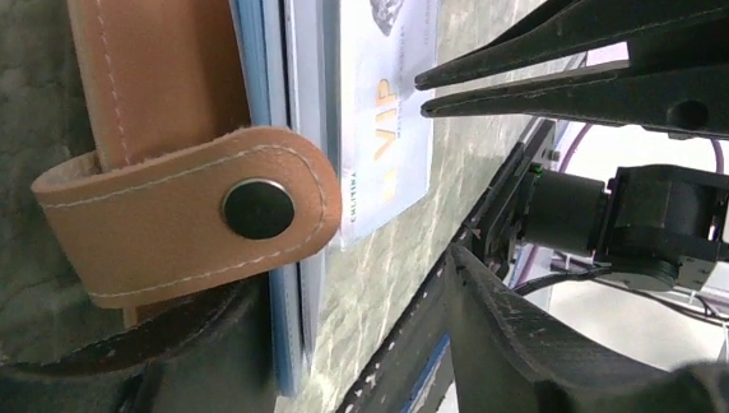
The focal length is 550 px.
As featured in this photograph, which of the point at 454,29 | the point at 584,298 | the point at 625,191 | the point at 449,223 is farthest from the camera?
the point at 584,298

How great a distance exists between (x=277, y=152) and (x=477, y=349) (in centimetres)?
4.8

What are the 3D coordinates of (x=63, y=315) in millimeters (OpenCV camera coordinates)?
(-60, 22, 112)

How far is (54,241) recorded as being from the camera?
107 mm

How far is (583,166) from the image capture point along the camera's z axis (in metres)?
0.691

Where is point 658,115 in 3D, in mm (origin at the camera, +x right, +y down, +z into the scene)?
(77, -24, 139)

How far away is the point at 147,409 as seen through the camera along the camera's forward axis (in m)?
0.062

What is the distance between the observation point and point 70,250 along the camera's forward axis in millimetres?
96

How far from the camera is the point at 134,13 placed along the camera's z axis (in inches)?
3.92

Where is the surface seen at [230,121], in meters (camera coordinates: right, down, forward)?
(-0.028, -0.018, 0.114)

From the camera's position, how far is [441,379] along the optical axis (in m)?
0.363

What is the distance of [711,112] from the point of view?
0.427 ft

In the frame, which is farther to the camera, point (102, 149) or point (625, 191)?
point (625, 191)

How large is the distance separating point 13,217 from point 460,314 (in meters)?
0.086

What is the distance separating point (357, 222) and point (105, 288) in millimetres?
97

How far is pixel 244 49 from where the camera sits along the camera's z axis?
0.102m

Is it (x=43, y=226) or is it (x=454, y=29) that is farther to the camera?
(x=454, y=29)

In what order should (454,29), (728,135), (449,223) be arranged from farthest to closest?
(449,223) > (454,29) > (728,135)

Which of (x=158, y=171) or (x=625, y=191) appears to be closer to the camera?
(x=158, y=171)

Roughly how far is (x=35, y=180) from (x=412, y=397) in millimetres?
266

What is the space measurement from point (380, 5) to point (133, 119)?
90mm

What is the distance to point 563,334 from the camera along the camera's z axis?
0.278ft

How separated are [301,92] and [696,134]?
0.103 metres
